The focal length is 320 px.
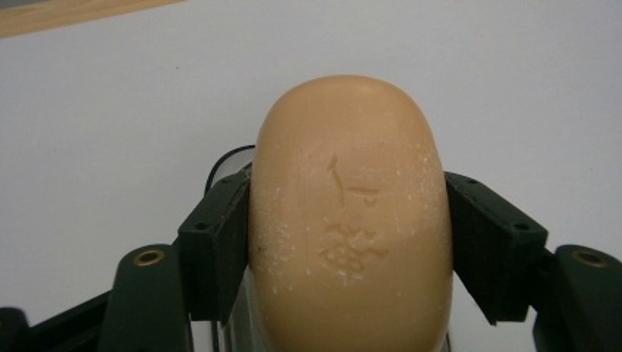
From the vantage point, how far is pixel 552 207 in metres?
0.191

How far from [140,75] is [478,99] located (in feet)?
0.828

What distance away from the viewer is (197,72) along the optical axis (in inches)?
9.51

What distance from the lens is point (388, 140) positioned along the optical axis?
0.079m

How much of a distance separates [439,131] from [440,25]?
0.109m

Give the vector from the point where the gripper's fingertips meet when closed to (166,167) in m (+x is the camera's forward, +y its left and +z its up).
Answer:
(0.091, 0.103, 0.013)

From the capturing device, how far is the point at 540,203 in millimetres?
193

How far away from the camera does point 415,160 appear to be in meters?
0.079

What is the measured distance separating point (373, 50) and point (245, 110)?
0.370 ft

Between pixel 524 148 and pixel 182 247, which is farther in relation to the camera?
pixel 524 148

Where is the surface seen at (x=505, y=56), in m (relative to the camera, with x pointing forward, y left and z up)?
(0.249, -0.153, 0.094)

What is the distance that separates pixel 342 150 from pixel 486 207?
37 millimetres

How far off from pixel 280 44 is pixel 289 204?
0.213 m

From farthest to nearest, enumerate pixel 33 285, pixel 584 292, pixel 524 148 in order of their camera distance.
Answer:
1. pixel 524 148
2. pixel 33 285
3. pixel 584 292

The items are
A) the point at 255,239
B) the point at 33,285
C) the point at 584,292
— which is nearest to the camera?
the point at 584,292

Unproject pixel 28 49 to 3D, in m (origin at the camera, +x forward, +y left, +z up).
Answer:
(0.253, 0.226, 0.102)

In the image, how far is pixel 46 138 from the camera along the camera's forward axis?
21.5cm

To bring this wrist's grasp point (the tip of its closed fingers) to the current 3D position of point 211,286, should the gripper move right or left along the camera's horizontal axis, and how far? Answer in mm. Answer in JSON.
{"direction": "left", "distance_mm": 31}

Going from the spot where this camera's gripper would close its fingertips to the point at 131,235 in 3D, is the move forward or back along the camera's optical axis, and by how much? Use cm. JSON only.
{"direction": "forward", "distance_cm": 7.0}

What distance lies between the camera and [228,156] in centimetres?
20.8

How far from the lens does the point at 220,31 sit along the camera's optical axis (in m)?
0.262

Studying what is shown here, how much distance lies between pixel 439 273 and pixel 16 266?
0.220 m

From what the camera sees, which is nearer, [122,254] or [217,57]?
[122,254]

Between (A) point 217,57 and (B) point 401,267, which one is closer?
(B) point 401,267

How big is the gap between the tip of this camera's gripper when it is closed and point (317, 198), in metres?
0.040

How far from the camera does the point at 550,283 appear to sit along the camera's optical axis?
2.48 inches

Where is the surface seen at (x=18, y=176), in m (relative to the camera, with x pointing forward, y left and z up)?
(0.201, 0.186, 0.000)
